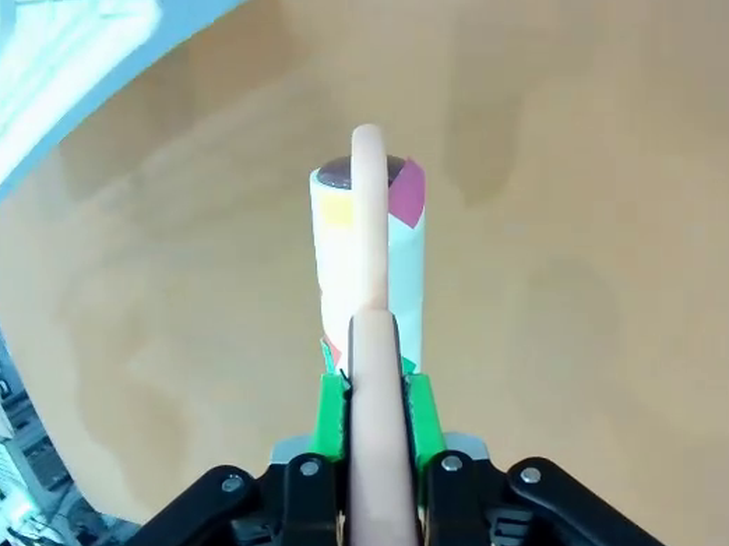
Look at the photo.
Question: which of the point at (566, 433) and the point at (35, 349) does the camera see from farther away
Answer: The point at (35, 349).

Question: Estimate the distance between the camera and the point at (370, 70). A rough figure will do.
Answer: 351 millimeters.

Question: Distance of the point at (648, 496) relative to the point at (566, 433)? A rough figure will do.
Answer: 99 millimeters.

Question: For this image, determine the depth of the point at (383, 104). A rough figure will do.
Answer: 355 millimeters.

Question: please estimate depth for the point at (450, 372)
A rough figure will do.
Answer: 397 millimeters.

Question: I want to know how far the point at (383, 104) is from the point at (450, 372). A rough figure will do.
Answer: 214 millimeters.

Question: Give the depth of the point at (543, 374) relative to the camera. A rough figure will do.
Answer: 363 millimeters.

